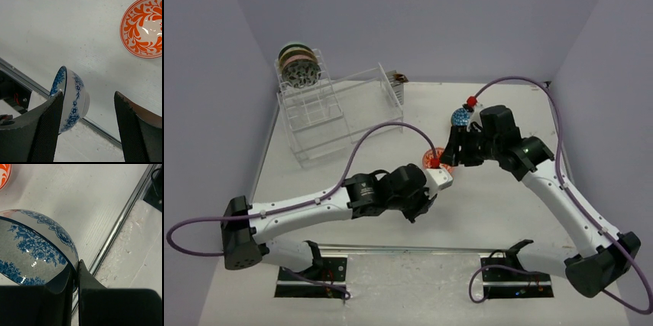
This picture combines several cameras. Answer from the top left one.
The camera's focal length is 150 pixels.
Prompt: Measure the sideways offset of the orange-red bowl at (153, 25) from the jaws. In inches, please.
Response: Right 5.2 inches.

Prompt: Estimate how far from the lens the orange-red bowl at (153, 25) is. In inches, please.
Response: About 12.1 inches.

